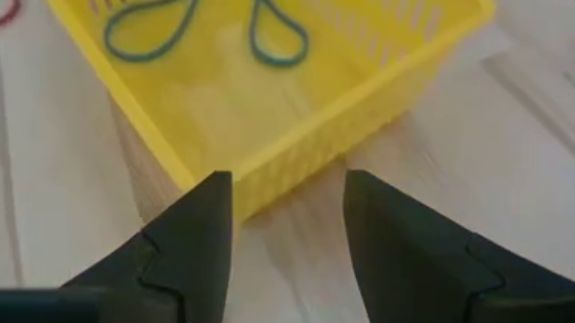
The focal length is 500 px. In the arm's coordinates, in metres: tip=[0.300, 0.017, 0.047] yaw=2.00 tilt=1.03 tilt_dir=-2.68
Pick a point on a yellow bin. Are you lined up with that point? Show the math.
Yellow bin: at (235, 115)
Going straight down, the gripper lands at: (289, 291)
Error right in the image ≈ -0.019 m
Error up in the image ≈ 0.070 m
Image right, in the arm's axes = (cos(yaw), sin(yaw)) = (cos(2.00), sin(2.00)) = (-0.416, 0.909)
Image up, in the arm's axes = (-sin(yaw), cos(yaw)) = (-0.909, -0.416)
Move = error right * image right + error up * image up = -0.019 * (-0.416, 0.909) + 0.070 * (-0.909, -0.416) = (-0.056, -0.046) m
New position = tip + move = (0.300, 0.017) + (-0.056, -0.046) = (0.244, -0.029) m
Distance to move = sqrt((-0.056)^2 + (-0.046)^2) = 0.072 m
Lined up (within 0.02 m)? 0.072 >= 0.02, so no
